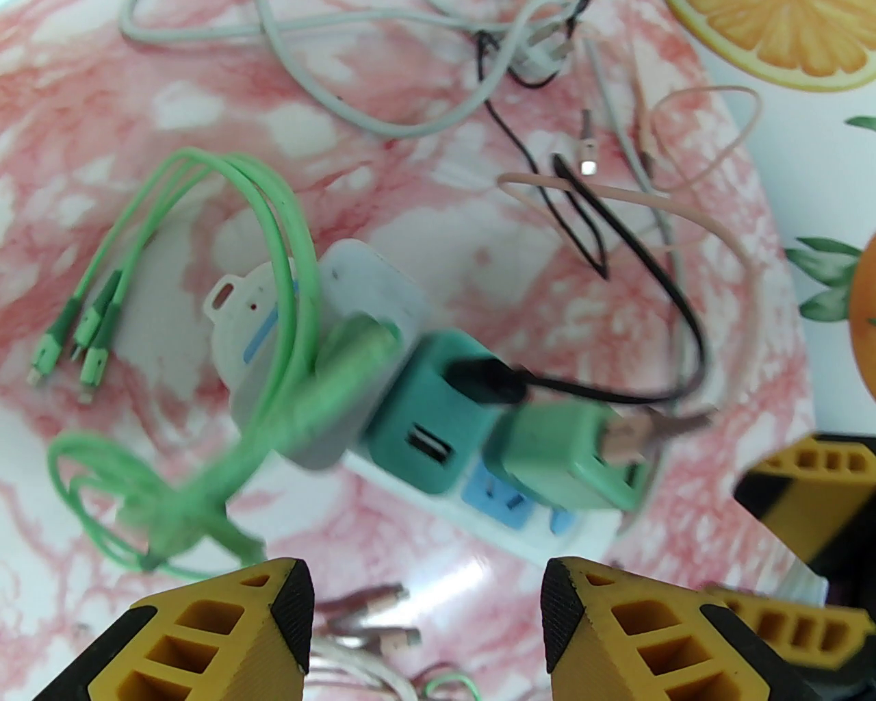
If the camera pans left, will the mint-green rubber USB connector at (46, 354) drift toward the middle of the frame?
Yes
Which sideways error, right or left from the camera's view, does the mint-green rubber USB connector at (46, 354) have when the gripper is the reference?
Left
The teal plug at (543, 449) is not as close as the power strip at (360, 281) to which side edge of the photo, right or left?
Left
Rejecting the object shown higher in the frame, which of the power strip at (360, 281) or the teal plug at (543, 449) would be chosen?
The teal plug
